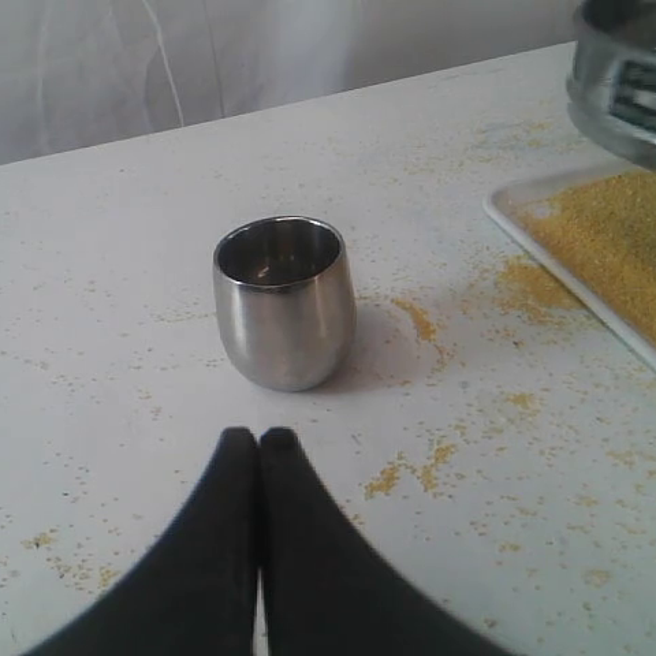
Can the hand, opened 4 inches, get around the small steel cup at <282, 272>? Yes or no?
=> yes
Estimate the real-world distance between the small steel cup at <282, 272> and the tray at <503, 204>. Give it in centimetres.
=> 20.7
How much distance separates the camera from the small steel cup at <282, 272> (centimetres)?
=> 36.7
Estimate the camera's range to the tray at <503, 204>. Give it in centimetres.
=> 48.3
